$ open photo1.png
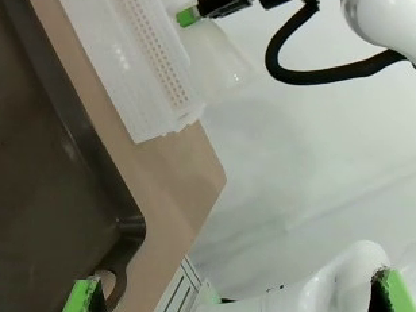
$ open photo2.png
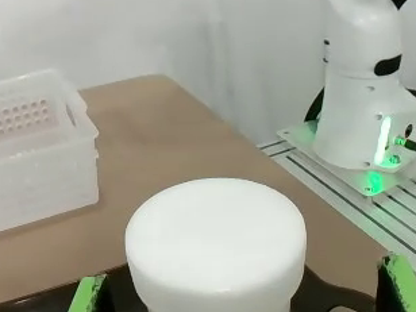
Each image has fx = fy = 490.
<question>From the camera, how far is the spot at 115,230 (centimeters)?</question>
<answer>40.6 cm.</answer>
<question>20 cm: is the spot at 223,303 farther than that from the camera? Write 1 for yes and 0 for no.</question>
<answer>0</answer>
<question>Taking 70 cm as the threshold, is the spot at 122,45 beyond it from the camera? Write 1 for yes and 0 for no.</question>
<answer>1</answer>
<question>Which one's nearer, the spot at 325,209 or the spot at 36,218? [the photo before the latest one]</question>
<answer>The spot at 36,218.</answer>
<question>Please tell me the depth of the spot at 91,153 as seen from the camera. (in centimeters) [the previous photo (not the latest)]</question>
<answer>58.8 cm.</answer>
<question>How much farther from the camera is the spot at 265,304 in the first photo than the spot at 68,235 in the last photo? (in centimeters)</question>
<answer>58.9 cm.</answer>
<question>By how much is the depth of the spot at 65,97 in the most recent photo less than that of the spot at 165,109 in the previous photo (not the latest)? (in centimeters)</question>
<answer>19.4 cm.</answer>
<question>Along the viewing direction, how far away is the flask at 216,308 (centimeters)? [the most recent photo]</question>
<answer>11.1 cm.</answer>
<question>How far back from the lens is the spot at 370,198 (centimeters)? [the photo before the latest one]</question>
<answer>165.5 cm.</answer>
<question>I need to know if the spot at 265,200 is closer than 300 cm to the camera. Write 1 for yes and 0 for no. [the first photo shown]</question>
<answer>1</answer>
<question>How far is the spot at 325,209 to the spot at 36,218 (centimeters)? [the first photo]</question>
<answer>137.6 cm.</answer>
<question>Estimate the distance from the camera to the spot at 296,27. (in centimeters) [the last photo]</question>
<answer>163.6 cm.</answer>
